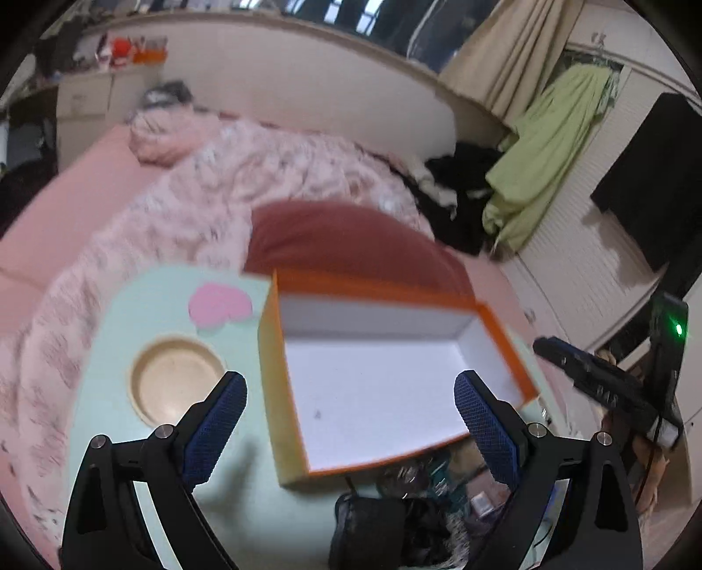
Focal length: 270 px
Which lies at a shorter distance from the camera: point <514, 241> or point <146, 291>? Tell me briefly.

Point <146, 291>.

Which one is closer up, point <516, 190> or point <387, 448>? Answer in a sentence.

The closer one is point <387, 448>.

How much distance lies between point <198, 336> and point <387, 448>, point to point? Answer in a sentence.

The distance is about 17 cm.

